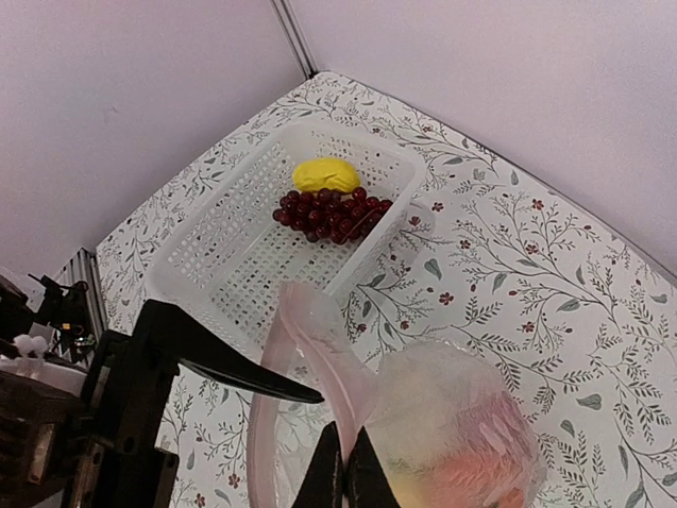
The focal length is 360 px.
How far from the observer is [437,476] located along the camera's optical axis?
261mm

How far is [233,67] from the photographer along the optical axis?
737 mm

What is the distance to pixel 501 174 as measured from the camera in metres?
0.497

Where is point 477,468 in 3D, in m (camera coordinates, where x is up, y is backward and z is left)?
(-0.186, -0.261, -0.121)

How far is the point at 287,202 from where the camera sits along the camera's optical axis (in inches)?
20.07

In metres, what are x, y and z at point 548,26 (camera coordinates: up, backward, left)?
(0.253, -0.300, -0.234)

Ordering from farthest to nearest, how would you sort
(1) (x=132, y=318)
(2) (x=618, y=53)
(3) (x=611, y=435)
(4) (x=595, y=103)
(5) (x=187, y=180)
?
(5) (x=187, y=180) → (1) (x=132, y=318) → (4) (x=595, y=103) → (3) (x=611, y=435) → (2) (x=618, y=53)

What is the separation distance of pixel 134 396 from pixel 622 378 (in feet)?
1.477

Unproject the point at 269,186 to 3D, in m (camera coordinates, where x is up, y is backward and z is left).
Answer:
(0.108, -0.565, 0.110)

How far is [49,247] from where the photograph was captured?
2.240 ft

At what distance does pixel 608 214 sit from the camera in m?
0.406

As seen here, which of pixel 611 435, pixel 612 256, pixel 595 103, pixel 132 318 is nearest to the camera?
pixel 611 435

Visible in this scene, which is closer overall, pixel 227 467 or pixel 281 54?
pixel 227 467

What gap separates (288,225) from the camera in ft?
1.840

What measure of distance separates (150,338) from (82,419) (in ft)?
0.160

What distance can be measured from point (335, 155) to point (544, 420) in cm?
44.7

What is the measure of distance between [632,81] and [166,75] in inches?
31.85

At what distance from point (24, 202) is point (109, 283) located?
290mm

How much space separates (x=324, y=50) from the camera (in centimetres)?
74.2

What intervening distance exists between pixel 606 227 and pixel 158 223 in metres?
0.788

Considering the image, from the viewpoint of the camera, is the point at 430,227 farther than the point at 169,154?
No

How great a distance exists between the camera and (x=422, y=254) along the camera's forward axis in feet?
1.543
